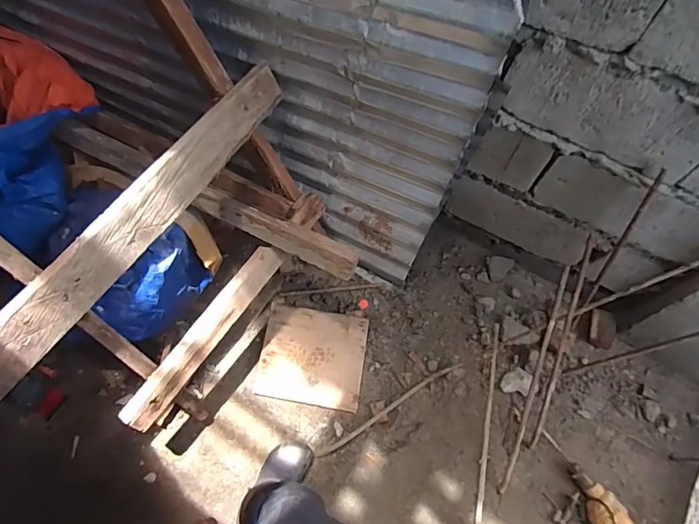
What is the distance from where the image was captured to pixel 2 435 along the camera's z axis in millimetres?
1192

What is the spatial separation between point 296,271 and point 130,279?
507mm

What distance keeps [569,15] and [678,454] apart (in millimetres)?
1130

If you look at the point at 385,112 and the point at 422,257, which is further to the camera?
the point at 422,257

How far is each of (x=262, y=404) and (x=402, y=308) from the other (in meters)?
0.504

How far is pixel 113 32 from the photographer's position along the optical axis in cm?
124.4

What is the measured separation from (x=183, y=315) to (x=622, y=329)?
1.238 metres

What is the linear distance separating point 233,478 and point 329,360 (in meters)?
0.410

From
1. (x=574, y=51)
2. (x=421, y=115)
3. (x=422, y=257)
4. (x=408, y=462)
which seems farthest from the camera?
(x=422, y=257)

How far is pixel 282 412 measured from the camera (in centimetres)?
130.0

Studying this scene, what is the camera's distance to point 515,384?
134.4 cm

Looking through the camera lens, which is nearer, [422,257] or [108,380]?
[108,380]

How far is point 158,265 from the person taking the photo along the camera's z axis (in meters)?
1.153

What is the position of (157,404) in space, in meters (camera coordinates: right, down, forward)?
(-0.465, 0.342, 1.060)

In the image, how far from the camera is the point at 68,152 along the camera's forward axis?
133.0 cm

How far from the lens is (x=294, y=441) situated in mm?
1267

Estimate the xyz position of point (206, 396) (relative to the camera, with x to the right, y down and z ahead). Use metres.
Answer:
(-0.418, 0.390, 1.293)

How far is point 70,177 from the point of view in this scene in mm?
1278

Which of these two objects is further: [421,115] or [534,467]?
[534,467]

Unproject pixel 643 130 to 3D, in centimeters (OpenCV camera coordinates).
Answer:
(55.8, -25.3, 97.7)

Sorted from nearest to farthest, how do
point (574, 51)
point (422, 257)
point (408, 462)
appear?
1. point (574, 51)
2. point (408, 462)
3. point (422, 257)

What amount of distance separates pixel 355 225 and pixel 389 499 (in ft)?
2.430

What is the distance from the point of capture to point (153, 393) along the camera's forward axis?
1.052 meters
